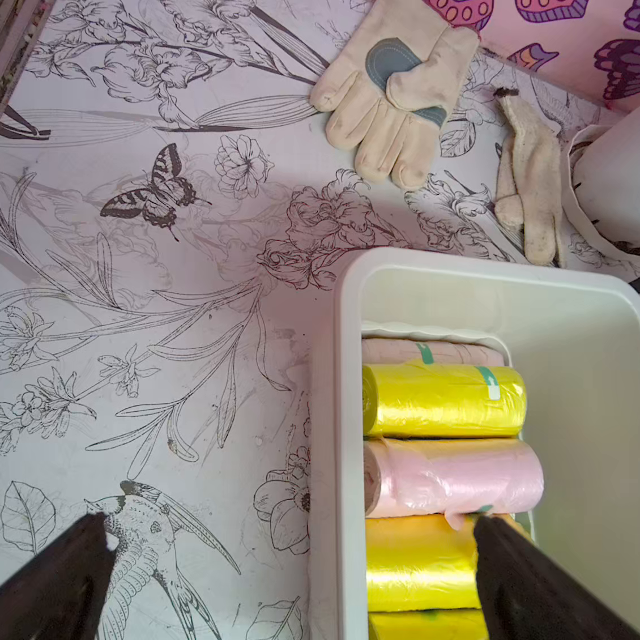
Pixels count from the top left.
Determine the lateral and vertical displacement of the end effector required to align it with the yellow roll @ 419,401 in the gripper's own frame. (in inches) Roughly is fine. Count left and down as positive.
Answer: -3, 3
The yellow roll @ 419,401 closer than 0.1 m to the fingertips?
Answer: No
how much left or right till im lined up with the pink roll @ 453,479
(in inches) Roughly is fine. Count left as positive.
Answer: -4
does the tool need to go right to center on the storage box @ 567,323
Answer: Yes
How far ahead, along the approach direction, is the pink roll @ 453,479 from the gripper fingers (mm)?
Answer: 113
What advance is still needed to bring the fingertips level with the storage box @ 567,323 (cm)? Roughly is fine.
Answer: 18
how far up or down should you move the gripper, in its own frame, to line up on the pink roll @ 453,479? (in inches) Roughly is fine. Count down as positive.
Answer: 4
